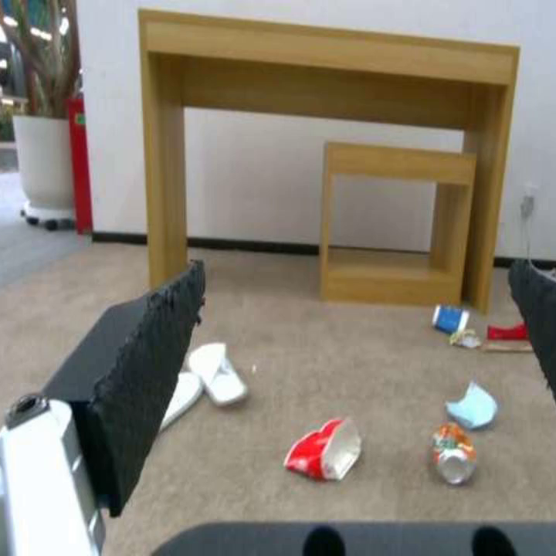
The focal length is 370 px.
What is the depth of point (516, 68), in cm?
130.9
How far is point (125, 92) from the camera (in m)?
1.813
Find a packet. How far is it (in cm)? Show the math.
Location: (325, 449)
Opposite edges: (298, 473), (359, 434)
Size in the image = sqrt((359 - 298)**2 + (473 - 434)**2) = 72 px
Real size ~ 13.3 cm
Distance from the camera = focal length * real size / size in the image = 370 * 13.3 / 72 = 68.3 cm
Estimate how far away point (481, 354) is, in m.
1.165
